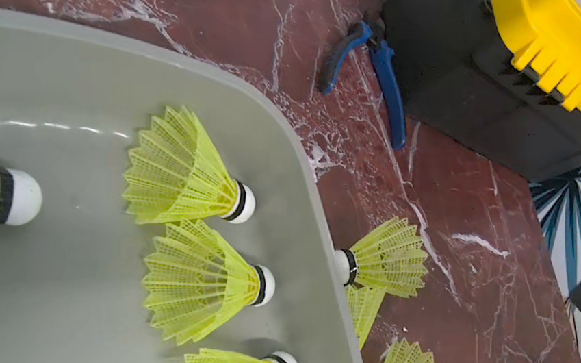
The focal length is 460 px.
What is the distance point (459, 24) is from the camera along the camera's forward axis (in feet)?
1.496

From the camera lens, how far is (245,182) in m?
0.327

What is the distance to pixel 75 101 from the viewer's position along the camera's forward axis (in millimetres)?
264

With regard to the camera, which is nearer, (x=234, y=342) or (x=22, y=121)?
(x=22, y=121)

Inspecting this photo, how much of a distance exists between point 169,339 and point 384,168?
0.924ft

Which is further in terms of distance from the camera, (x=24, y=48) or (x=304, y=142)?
(x=304, y=142)

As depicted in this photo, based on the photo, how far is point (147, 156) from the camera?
0.925ft

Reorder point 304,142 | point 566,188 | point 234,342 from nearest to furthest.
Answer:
point 234,342, point 304,142, point 566,188

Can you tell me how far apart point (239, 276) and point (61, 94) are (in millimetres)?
129

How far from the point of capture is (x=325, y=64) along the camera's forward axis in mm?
466

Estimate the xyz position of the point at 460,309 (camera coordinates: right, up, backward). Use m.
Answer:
(0.181, -0.128, -0.466)

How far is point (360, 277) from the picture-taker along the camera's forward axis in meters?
0.354

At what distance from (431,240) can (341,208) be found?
0.130 m

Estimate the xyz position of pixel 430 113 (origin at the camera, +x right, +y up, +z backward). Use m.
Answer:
(0.158, 0.068, -0.524)

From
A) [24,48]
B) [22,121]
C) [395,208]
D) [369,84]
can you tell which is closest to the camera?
[24,48]

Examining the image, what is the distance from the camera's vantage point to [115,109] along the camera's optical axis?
278mm

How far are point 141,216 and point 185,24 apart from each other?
0.164 m

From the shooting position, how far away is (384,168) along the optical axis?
1.540 feet

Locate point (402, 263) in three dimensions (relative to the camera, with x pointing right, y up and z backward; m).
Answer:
(0.088, -0.061, -0.353)

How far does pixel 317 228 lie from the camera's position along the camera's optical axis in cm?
29.0

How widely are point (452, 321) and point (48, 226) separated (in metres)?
0.370

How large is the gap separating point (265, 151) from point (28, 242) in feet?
0.480

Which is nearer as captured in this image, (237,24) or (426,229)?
(237,24)
